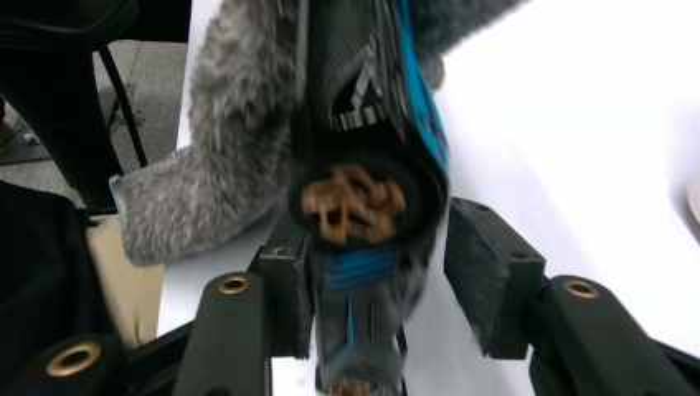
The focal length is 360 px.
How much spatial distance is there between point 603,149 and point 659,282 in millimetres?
94

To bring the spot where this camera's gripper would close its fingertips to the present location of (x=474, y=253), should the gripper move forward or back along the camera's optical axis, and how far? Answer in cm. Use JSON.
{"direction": "back", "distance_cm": 3.2}

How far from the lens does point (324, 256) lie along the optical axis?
7.8 cm

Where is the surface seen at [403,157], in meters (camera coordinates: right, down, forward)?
(0.010, -0.008, 0.068)

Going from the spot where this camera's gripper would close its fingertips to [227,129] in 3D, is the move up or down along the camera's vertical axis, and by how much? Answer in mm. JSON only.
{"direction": "up", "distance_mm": 33}

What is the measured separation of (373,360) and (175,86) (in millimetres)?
1439

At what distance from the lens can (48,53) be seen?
305 mm

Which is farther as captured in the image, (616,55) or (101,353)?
(616,55)

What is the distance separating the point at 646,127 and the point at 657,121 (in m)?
0.01

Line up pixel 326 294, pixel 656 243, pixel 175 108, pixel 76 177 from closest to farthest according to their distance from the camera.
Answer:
1. pixel 326 294
2. pixel 656 243
3. pixel 76 177
4. pixel 175 108

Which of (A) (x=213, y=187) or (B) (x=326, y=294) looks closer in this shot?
(B) (x=326, y=294)

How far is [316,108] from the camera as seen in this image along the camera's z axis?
6.6 cm

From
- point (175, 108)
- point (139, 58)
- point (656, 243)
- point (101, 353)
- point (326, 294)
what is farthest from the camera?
point (139, 58)

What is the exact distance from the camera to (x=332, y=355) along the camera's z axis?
8.9 centimetres

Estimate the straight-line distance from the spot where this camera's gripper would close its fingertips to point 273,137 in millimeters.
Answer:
61

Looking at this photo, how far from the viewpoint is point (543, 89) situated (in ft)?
0.90

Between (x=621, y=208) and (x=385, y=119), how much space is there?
0.701ft

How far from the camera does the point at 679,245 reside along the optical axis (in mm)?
198

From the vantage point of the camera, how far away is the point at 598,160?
233mm

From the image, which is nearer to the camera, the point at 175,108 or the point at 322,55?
the point at 322,55

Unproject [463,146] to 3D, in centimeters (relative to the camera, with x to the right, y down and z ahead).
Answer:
(7.6, -3.5, 24.0)

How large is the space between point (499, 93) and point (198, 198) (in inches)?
8.87

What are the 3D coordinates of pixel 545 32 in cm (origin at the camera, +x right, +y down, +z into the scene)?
(17.8, -15.0, 32.2)

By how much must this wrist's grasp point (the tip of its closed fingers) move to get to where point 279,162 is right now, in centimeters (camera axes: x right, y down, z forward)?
(-3.9, -2.2, 4.4)

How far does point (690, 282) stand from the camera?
7.27 inches

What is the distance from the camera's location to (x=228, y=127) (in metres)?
0.14

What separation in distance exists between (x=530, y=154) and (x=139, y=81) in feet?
4.79
